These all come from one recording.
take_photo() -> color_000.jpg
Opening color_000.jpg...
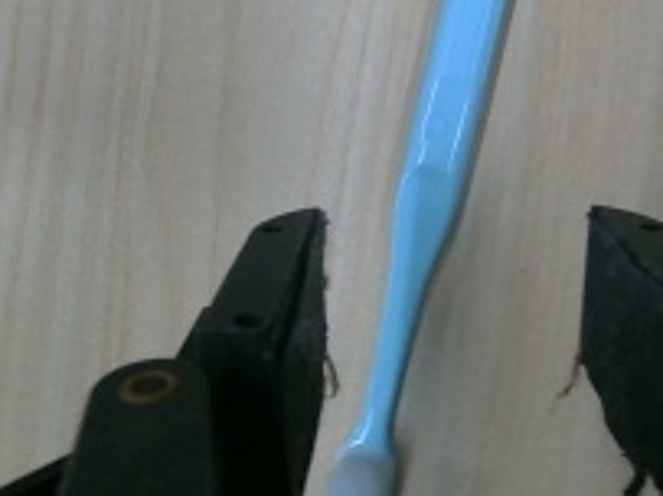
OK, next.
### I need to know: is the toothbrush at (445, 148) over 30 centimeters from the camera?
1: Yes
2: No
2

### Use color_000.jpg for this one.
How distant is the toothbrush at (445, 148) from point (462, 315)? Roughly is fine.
3 centimeters

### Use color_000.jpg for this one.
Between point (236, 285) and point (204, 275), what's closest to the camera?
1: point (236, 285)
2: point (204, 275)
1

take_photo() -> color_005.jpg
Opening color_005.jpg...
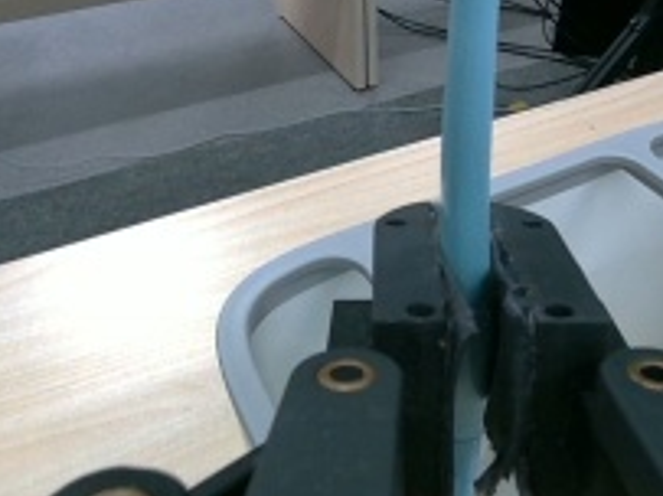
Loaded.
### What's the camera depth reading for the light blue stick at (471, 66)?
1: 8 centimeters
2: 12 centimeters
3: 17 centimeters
1

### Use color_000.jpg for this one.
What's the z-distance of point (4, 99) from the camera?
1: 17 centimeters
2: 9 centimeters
1

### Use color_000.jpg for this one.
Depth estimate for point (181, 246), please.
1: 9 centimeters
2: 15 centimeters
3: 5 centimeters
2

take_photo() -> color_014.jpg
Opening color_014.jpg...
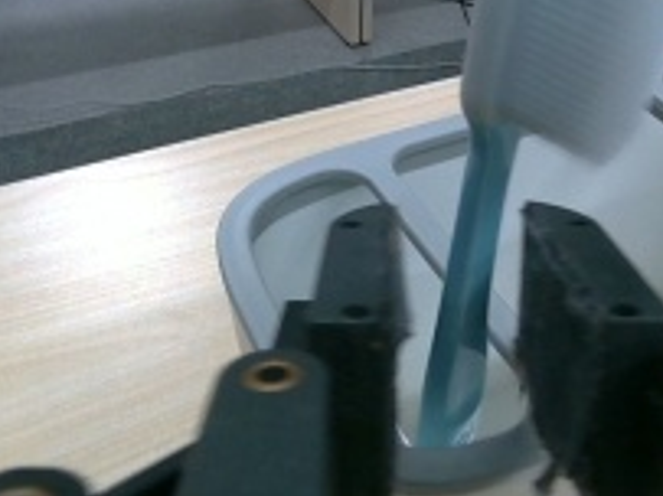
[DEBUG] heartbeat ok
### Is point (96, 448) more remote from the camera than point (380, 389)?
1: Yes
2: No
1

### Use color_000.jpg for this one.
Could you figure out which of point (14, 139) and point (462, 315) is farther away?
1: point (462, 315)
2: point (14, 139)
2

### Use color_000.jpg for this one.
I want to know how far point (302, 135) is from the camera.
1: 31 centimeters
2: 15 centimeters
2

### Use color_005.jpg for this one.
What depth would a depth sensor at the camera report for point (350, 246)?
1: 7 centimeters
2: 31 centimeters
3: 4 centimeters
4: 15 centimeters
4

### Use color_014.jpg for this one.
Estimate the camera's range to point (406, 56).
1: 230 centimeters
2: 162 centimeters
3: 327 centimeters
2

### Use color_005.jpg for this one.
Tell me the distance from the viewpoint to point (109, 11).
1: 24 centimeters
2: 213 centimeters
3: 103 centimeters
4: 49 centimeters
2

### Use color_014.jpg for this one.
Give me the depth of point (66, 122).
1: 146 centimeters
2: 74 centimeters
1

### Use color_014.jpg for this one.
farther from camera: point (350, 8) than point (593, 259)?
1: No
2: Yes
2

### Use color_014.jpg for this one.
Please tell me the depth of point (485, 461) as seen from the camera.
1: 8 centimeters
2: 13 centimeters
1

